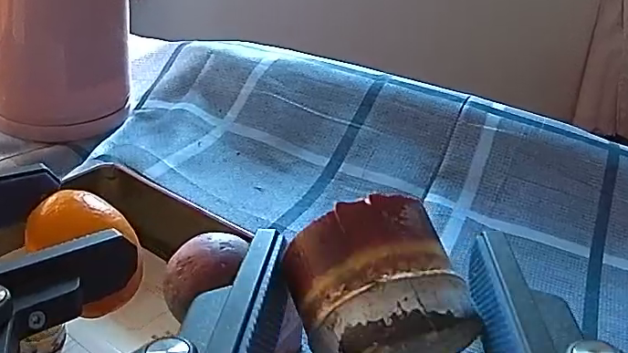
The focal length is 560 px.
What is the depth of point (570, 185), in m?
0.41
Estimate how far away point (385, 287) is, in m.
0.10
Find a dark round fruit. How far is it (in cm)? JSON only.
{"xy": [207, 268], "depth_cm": 23.5}
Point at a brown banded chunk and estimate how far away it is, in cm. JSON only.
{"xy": [381, 302], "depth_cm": 9.3}
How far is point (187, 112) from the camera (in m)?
0.47
